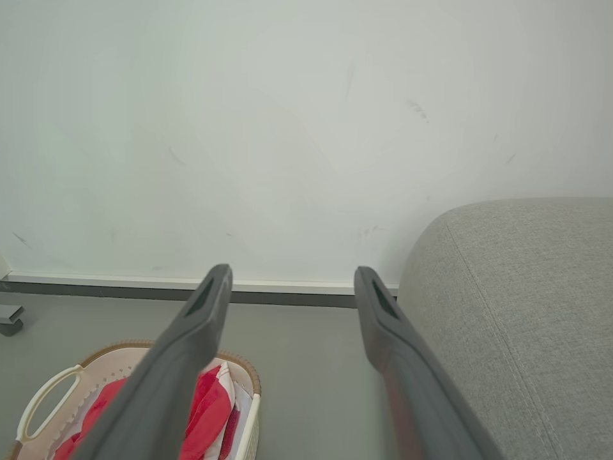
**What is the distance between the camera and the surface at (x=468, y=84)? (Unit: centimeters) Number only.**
47.8

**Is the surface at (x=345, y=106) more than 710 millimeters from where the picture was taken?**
no

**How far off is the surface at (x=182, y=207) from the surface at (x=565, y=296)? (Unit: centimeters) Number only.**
61.8

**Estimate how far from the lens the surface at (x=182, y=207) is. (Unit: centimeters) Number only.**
63.8

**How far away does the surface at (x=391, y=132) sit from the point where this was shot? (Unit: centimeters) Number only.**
52.6

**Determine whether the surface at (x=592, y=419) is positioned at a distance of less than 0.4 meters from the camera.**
yes

